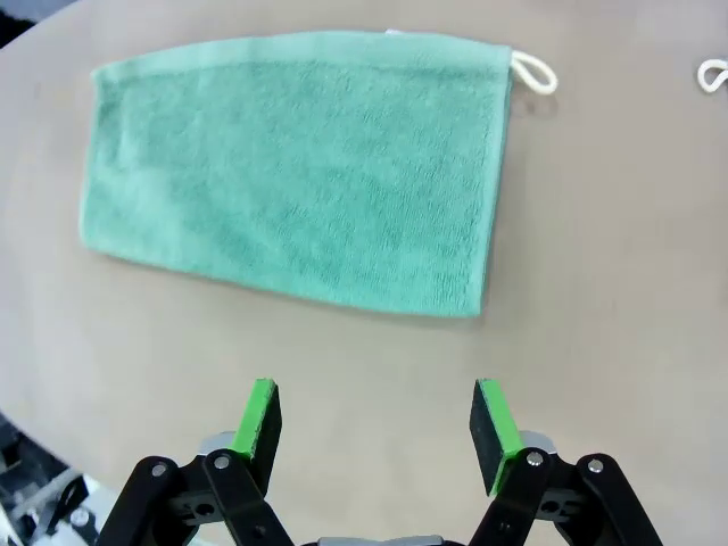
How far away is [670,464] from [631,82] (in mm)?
280

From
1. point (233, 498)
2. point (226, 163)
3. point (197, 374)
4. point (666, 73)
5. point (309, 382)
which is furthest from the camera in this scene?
point (197, 374)

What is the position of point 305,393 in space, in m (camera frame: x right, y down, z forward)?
(-0.046, 0.083, 0.304)

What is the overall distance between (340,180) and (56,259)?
34.1 cm

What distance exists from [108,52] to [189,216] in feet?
0.665

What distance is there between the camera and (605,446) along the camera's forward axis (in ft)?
0.821

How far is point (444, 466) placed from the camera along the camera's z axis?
287mm

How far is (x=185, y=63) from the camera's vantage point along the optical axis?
27.6cm

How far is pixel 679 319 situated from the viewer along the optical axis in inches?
8.65

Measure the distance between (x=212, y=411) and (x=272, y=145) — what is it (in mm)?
230

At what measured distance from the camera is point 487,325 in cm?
25.8

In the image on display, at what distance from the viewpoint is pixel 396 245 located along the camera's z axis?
26.0 centimetres

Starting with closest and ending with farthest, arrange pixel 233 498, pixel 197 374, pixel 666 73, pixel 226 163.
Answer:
1. pixel 233 498
2. pixel 666 73
3. pixel 226 163
4. pixel 197 374

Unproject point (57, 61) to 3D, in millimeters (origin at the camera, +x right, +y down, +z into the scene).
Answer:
(-345, -247, 319)

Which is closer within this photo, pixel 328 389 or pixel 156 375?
pixel 328 389

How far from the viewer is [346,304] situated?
0.275m

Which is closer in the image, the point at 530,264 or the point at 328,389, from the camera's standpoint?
the point at 530,264

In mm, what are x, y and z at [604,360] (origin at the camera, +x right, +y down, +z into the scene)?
(159, 51, 240)

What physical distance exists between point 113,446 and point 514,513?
478 mm

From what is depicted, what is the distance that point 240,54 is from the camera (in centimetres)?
26.3

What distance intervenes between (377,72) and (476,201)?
0.343 ft

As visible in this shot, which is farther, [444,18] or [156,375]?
[156,375]

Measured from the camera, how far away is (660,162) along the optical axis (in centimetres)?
20.6
